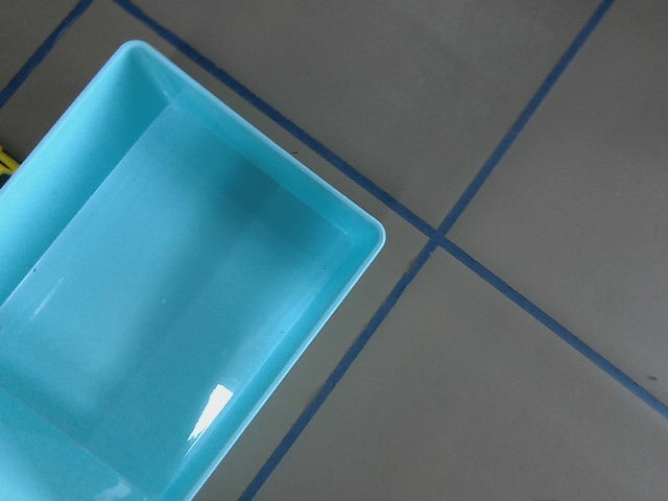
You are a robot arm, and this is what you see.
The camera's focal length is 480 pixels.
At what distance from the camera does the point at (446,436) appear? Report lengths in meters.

0.468 meters

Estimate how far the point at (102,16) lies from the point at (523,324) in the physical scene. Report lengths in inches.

20.0 inches

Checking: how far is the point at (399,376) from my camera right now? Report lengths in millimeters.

467 millimeters

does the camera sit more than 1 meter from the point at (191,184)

Nope

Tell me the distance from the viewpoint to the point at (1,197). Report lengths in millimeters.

347 millimeters

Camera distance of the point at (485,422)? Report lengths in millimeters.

472 millimeters

